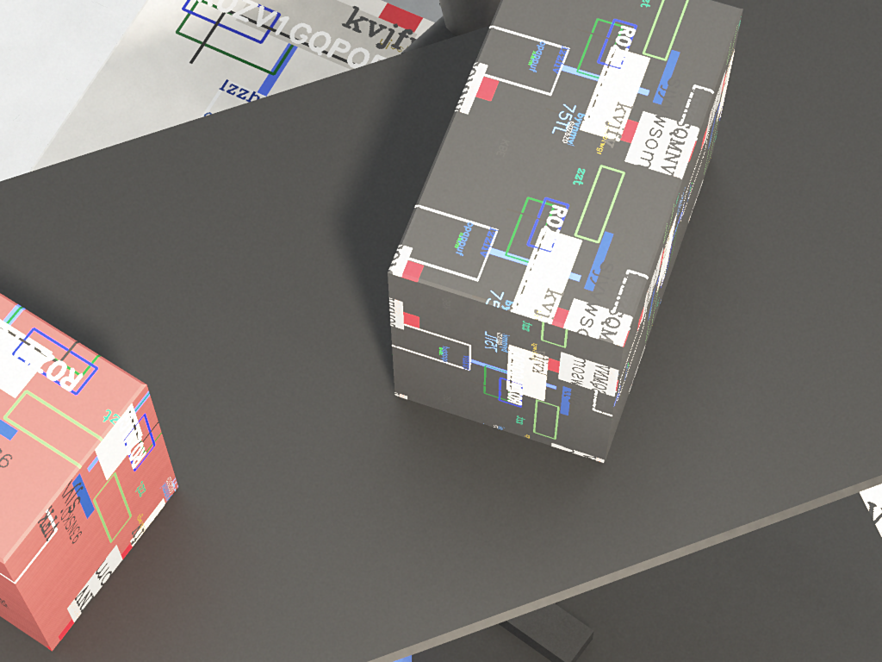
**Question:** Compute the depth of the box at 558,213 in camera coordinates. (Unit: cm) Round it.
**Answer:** 58

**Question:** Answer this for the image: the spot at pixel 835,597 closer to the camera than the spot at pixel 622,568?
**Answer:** no

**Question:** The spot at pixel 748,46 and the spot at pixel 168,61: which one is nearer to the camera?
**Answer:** spot at pixel 748,46

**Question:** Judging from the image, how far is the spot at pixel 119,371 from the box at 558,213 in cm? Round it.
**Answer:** 13

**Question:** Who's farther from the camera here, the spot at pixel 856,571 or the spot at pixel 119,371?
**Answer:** spot at pixel 856,571

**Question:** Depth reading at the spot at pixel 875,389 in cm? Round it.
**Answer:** 64

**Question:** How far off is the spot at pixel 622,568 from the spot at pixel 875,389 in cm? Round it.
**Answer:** 10

